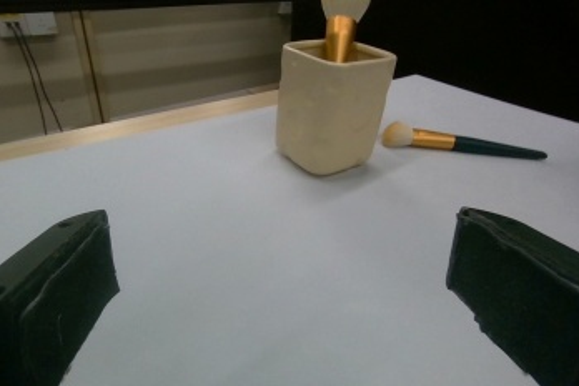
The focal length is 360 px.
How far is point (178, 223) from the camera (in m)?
0.287
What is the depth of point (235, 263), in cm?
25.3
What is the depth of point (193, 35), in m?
1.546
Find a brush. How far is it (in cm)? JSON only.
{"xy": [400, 137], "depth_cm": 40.3}
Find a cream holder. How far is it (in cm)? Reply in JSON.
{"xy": [331, 94], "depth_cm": 29.6}
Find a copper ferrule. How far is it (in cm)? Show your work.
Position in the image: (341, 25)
Edges: (327, 38), (354, 40)
Apparent size = sqrt((354 - 327)^2 + (40 - 38)^2) = 27 px
Physical size: about 2.5 cm
Depth = focal length * physical size / apparent size = 360 * 2.5 / 27 = 33.3 cm
